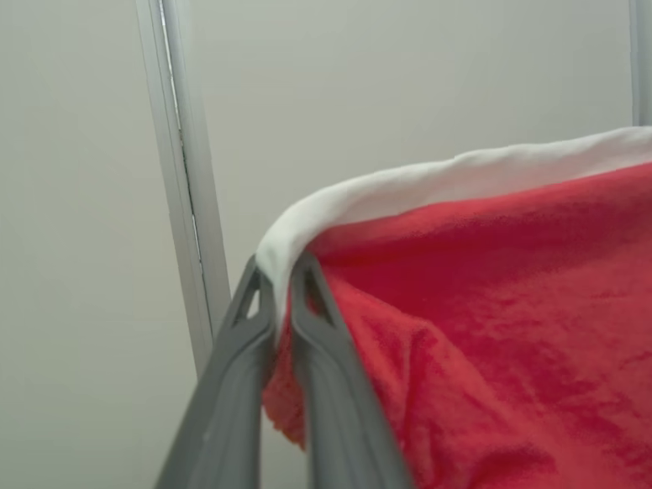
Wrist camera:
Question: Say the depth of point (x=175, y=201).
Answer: about 558 millimeters

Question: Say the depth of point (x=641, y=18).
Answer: about 852 millimeters

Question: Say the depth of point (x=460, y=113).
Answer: about 758 millimeters

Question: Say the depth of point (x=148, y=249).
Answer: about 546 millimeters

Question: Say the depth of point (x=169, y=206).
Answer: about 553 millimeters

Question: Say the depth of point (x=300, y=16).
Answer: about 604 millimeters

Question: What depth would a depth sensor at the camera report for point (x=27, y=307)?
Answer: about 485 millimeters

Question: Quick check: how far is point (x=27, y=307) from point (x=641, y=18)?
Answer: about 1214 millimeters

